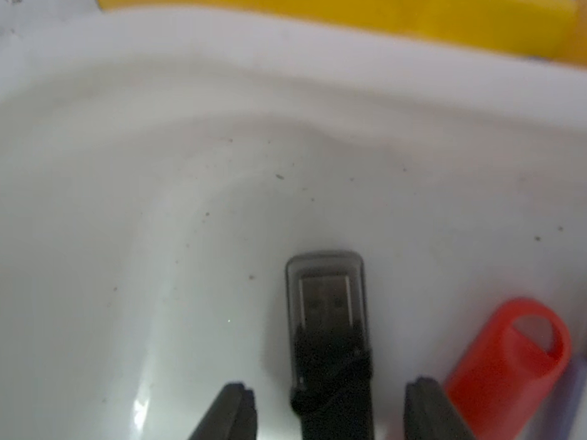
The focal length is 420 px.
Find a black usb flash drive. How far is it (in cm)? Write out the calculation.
Position in the image: (331, 349)
Endpoints: (292, 375), (372, 372)
Apparent span = sqrt((372 - 292)^2 + (375 - 372)^2) = 80 px
Real span ≈ 1.9 cm
Depth = focal length * real span / apparent span = 420 * 1.9 / 80 = 10.0 cm
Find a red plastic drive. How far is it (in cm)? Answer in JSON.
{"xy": [507, 361], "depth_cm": 9.4}
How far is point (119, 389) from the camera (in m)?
0.113
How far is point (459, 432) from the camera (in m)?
0.075
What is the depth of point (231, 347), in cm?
10.9
